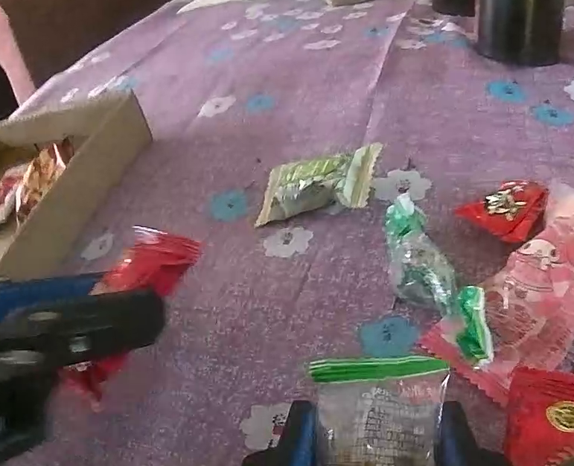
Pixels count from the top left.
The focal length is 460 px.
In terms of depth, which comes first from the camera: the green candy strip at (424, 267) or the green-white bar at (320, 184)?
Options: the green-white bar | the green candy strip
the green candy strip
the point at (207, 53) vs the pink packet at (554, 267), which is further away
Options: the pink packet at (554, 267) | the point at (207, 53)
the point at (207, 53)
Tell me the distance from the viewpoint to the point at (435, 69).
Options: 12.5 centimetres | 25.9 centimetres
25.9 centimetres
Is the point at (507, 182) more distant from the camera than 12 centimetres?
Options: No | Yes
Yes
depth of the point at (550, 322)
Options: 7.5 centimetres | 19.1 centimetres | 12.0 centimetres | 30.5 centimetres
12.0 centimetres
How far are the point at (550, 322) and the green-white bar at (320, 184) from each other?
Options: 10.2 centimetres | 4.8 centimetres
10.2 centimetres
